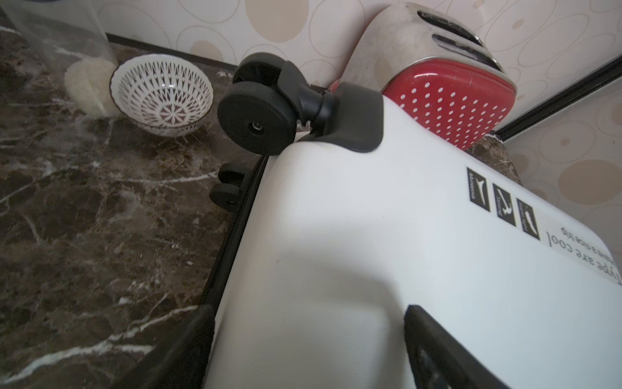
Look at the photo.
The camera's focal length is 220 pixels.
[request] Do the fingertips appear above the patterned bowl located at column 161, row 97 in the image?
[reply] No.
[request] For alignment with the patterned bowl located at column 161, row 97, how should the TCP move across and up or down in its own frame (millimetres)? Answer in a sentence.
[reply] Move 211 mm to the left and 63 mm up.
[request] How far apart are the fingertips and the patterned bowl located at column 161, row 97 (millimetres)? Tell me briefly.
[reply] About 353 mm.
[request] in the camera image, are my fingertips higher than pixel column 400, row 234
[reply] No.
